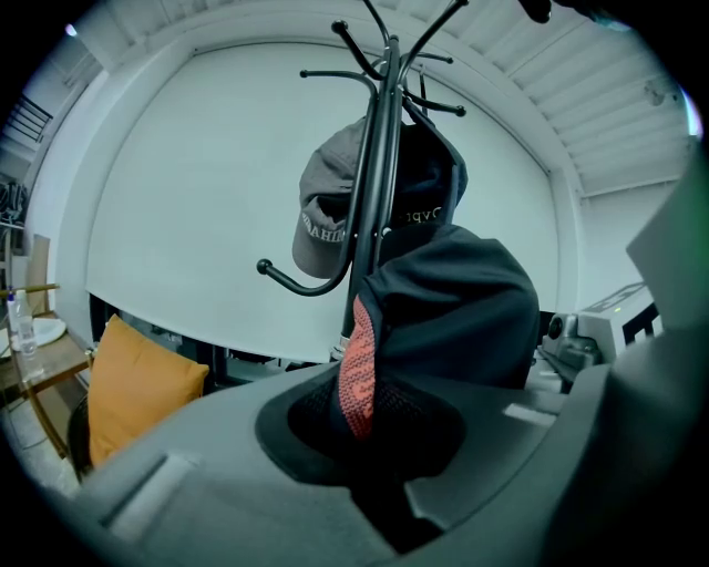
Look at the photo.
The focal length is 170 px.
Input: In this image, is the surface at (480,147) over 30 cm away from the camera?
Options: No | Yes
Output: Yes
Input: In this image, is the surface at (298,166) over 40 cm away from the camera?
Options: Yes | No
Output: Yes
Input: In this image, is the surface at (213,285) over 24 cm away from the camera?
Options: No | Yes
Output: Yes
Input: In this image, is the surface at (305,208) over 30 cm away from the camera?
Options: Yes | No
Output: No
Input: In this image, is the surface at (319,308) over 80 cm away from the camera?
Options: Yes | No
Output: No
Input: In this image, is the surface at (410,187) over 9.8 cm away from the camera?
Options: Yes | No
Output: Yes
